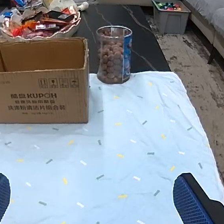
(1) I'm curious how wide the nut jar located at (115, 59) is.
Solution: 90 mm.
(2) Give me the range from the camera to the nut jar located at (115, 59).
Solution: 640 mm.
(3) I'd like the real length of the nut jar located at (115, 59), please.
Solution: 170 mm.
